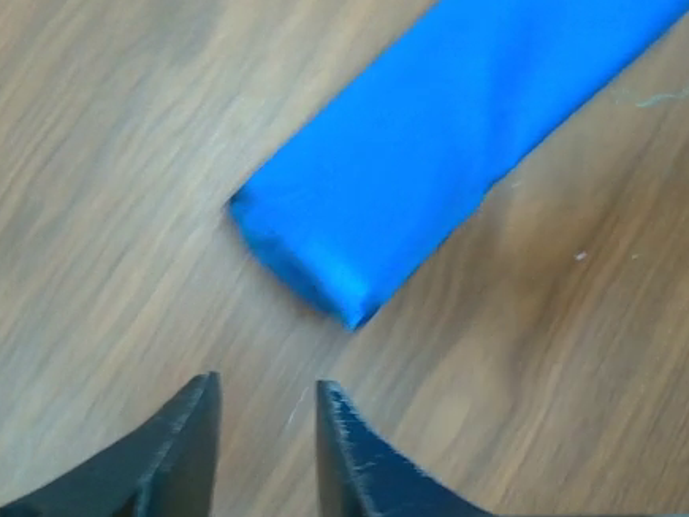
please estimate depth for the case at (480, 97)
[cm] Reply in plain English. About 27.9 cm.
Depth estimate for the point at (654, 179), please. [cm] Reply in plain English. The point at (654, 179) sits about 32.1 cm away.
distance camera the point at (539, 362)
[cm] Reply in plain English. The camera is 29.5 cm from the point at (539, 362).
